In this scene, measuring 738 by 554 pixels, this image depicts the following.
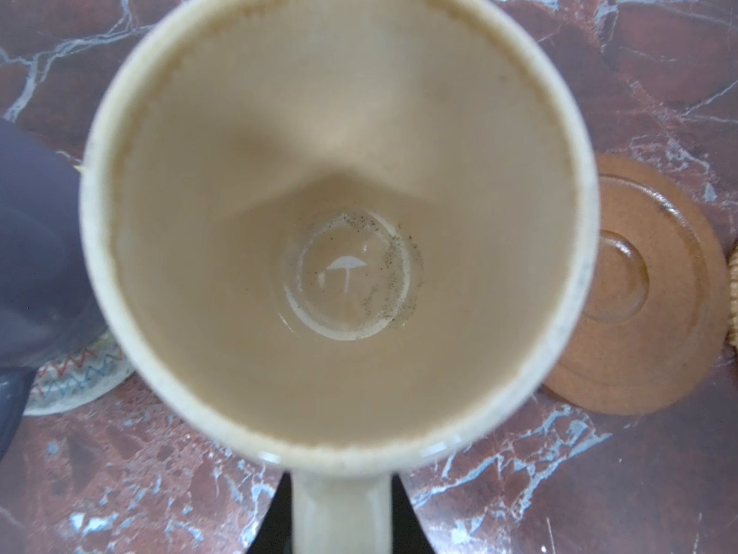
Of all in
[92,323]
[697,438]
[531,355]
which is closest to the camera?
[531,355]

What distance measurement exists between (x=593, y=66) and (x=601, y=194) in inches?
2.85

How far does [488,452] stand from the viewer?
14.4cm

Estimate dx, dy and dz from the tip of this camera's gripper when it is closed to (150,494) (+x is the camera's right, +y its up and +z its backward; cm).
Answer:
(-8.5, -3.7, -3.2)

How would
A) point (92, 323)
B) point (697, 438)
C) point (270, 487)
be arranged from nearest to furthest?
point (92, 323) → point (270, 487) → point (697, 438)

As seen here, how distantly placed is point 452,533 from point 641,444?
94 millimetres

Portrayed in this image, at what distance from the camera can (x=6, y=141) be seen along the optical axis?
0.252 ft

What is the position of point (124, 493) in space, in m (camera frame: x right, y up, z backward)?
(-0.105, -0.087, -0.125)

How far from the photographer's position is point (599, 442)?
0.150m

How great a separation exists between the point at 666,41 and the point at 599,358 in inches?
6.62

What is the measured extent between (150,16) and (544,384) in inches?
10.12

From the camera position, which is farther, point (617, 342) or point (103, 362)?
point (617, 342)

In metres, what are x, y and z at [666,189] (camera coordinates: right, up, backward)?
(0.139, 0.039, -0.159)

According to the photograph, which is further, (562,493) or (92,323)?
(562,493)

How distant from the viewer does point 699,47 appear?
0.184m

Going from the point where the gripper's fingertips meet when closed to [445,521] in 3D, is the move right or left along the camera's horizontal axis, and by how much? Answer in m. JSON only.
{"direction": "right", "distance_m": 0.042}

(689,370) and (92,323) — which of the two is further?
(689,370)

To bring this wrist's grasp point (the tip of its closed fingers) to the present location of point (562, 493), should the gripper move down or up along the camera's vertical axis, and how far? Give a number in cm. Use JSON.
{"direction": "down", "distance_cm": 3.8}

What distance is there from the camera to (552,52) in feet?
0.575

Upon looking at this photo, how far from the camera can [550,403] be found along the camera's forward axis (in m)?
0.150

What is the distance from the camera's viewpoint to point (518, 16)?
6.93 inches

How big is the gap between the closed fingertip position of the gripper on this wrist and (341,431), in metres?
0.054

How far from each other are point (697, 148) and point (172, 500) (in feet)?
0.979

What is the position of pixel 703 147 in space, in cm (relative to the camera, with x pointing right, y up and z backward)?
(17.1, 6.3, -17.6)

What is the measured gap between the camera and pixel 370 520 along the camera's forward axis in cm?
5.7

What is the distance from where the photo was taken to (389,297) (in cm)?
12.9
